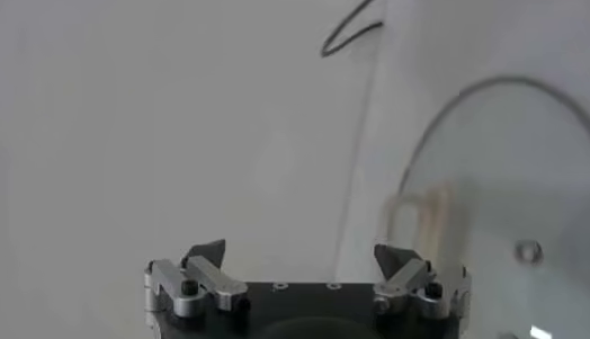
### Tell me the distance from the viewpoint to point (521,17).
Point (521,17) sits about 285 mm away.

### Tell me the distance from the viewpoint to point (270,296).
Point (270,296) sits about 160 mm away.

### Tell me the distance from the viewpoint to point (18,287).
Point (18,287) sits about 622 mm away.

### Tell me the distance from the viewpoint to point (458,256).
Point (458,256) sits about 296 mm away.

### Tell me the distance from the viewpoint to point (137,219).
Point (137,219) sits about 636 mm away.

